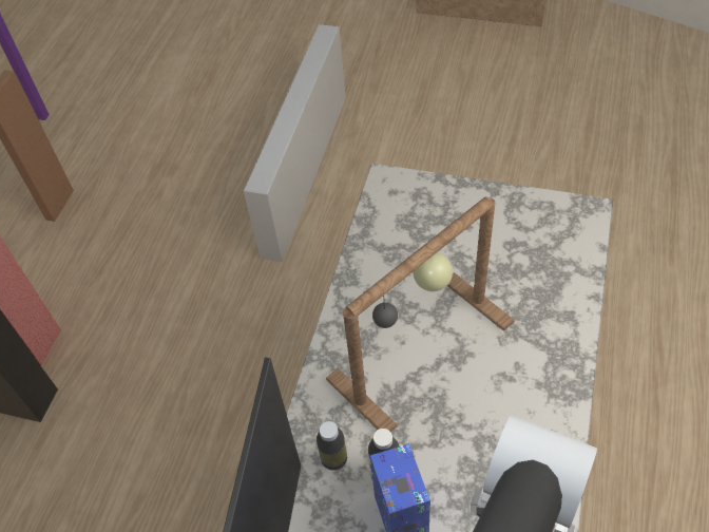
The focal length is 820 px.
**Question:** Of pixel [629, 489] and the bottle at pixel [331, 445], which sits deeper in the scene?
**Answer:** Pixel [629, 489].

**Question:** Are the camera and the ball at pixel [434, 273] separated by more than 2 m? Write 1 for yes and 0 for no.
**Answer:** 0

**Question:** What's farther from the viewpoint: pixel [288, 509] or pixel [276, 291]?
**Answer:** Pixel [276, 291].

